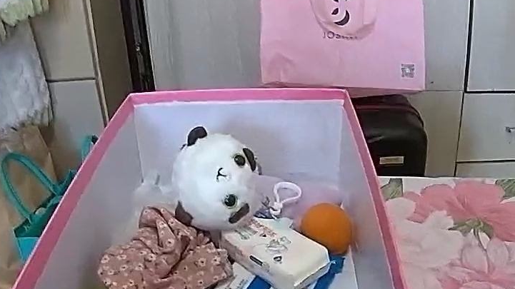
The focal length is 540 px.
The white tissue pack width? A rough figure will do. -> 5 centimeters.
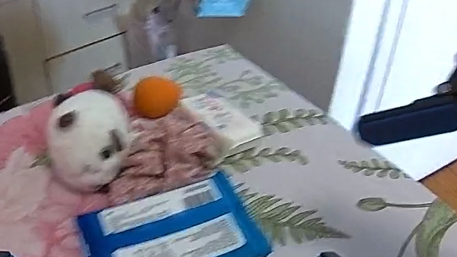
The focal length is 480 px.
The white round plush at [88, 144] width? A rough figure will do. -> 7 centimeters.
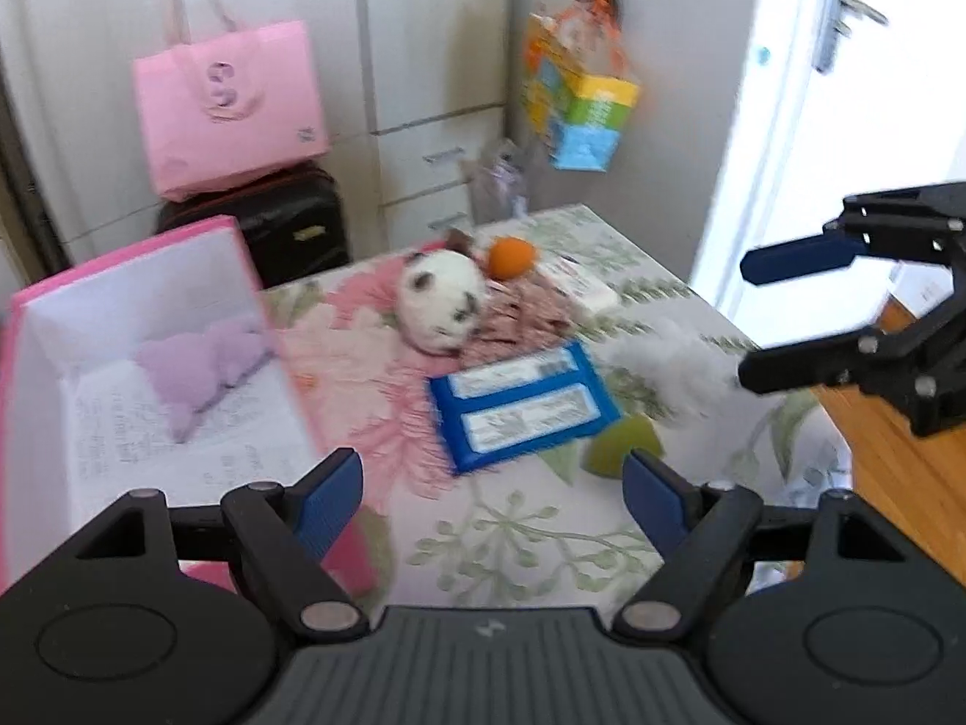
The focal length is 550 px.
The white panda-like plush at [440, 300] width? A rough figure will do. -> 7 centimeters.
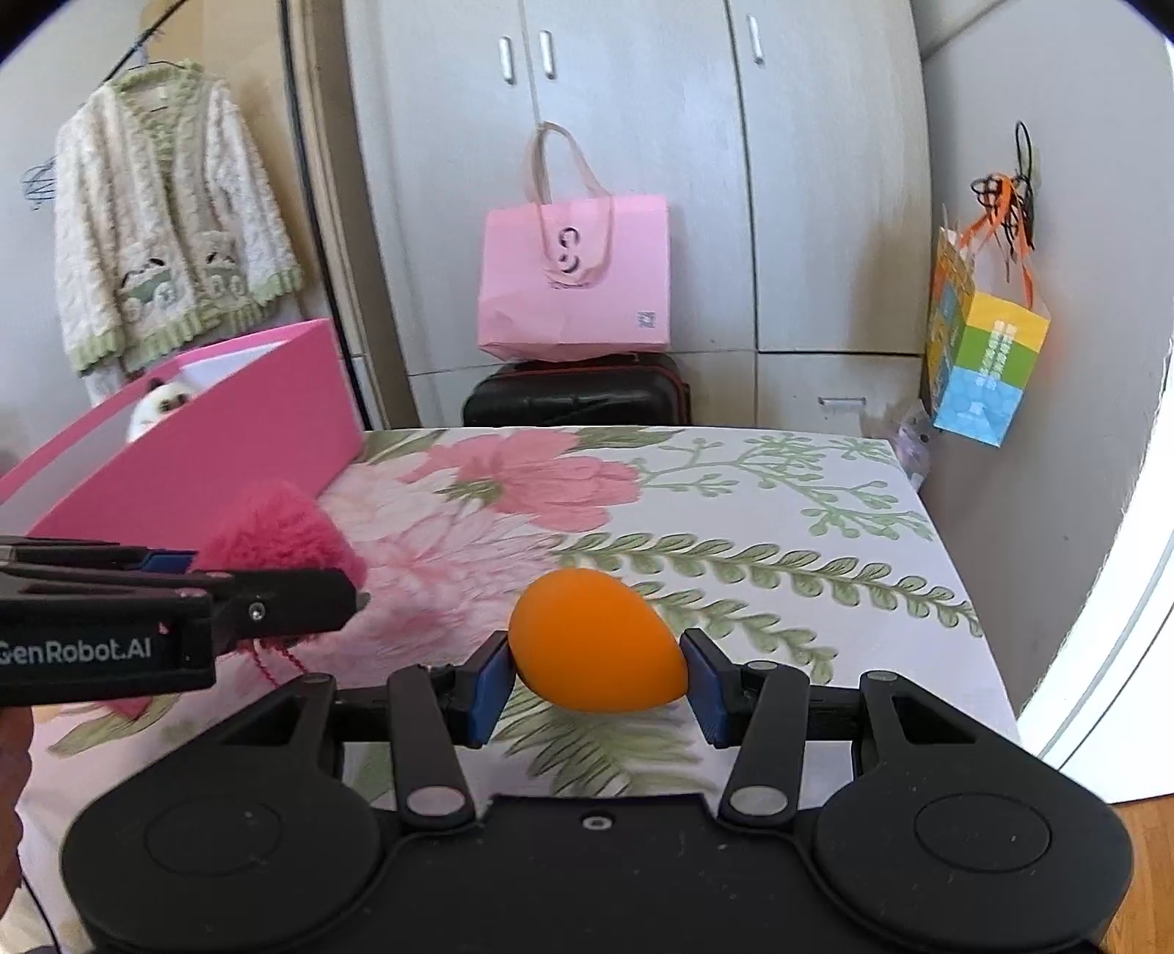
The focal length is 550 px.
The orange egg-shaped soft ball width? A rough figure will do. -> 4 centimeters.
